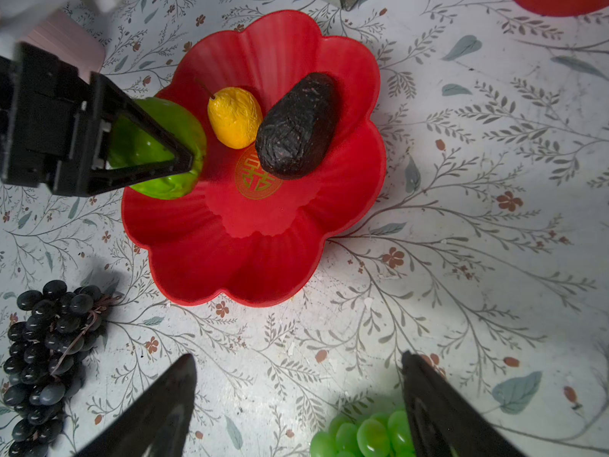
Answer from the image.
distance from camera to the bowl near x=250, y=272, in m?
approximately 0.213 m
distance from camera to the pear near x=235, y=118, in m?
approximately 0.236 m
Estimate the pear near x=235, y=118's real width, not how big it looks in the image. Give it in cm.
approximately 4.9 cm
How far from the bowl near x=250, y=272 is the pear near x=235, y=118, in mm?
approximately 132 mm
